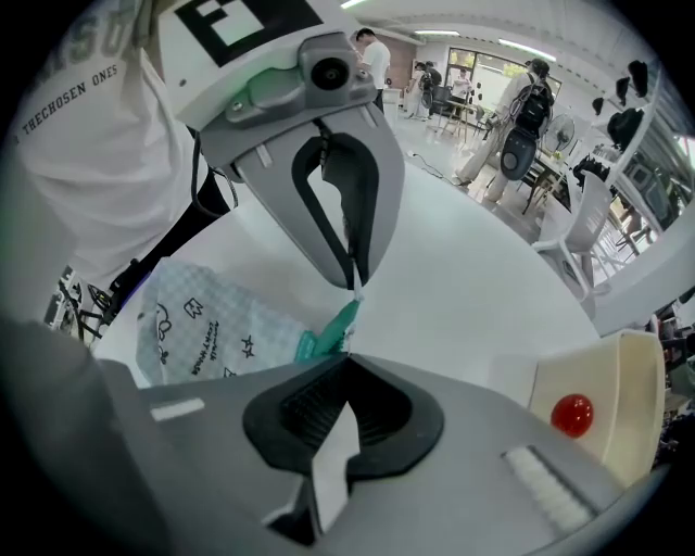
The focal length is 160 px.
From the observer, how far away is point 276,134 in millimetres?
77

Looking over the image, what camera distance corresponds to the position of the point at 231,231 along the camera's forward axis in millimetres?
184

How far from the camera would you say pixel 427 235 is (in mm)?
170

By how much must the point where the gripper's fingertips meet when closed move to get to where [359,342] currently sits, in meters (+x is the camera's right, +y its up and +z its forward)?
(0.014, 0.000, 0.012)

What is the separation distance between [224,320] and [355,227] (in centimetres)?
13.1

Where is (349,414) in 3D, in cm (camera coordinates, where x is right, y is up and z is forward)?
(-0.2, -9.9, 9.3)

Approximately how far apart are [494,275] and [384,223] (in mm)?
138

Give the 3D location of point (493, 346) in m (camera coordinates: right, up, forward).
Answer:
(0.123, -0.064, 0.107)

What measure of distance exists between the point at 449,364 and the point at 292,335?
12.1cm

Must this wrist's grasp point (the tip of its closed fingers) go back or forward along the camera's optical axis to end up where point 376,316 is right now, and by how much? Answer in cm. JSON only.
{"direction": "forward", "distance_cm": 2.2}

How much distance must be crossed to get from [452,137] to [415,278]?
384.4 centimetres

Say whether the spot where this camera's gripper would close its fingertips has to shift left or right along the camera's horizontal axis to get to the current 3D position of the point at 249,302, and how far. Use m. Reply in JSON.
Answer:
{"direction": "left", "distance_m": 0.080}

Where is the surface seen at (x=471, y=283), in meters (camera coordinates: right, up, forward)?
(0.117, -0.011, 0.138)

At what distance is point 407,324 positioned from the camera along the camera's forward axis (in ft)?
0.41

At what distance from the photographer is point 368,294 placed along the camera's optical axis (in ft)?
0.45

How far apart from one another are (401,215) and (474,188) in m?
2.14

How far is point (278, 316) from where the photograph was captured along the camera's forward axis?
118 millimetres

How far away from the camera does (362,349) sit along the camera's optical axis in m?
0.12

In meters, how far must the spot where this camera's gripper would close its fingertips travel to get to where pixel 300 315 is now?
0.04

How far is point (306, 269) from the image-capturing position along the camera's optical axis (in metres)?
0.15

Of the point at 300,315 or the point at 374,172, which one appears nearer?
the point at 374,172

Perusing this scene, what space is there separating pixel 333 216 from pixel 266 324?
0.14 m

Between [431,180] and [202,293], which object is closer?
[202,293]

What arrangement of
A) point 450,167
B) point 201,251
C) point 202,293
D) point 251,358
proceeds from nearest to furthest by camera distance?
point 251,358
point 202,293
point 201,251
point 450,167

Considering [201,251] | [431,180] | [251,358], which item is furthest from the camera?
[431,180]

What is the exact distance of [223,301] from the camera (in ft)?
0.40

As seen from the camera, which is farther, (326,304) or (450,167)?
(450,167)
